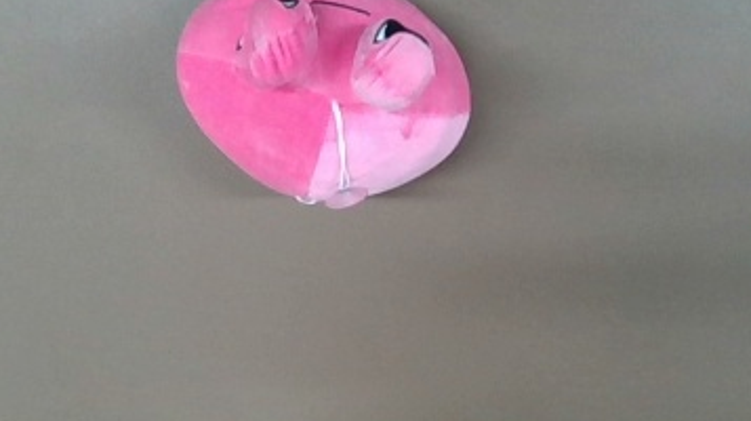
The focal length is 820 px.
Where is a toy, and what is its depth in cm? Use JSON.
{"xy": [325, 91], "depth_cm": 45.9}
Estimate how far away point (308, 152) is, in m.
0.49
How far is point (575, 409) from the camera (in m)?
0.65
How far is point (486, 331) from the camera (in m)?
0.64
